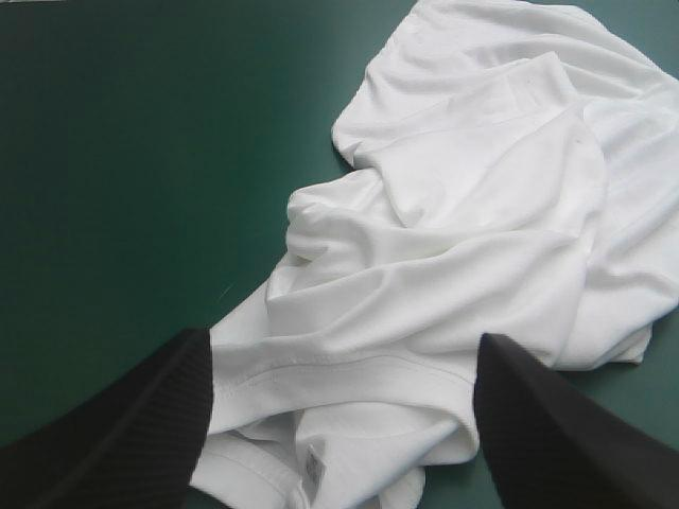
- point (370, 139) distance from lens: 406 millimeters.
- measured depth of point (75, 375): 271 millimeters.
- point (51, 256) depth estimate: 334 millimeters.
- nearer item, point (505, 458) vs point (238, 270): Point (505, 458).
- lens-to-point (211, 203) distance: 365 millimeters.
- point (155, 186) distance from viewpoint: 381 millimeters.
- point (51, 256) to point (238, 270) dist: 122 millimeters.
